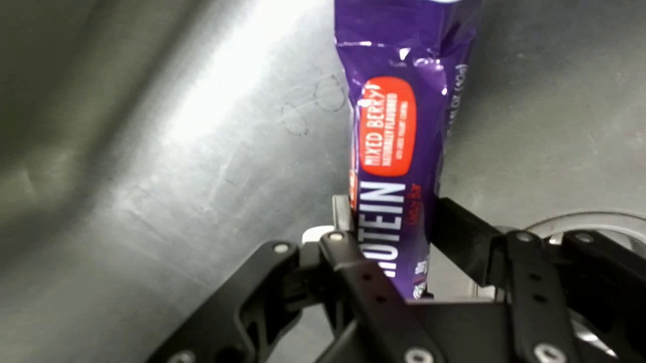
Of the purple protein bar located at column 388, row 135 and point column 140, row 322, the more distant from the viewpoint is point column 140, row 322.
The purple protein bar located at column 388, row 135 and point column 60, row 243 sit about 19 cm from each other.
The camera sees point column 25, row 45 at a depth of 14 cm.
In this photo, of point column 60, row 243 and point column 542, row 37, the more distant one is point column 60, row 243.
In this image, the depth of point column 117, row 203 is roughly 22 cm.
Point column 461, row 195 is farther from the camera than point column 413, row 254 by 5 cm.
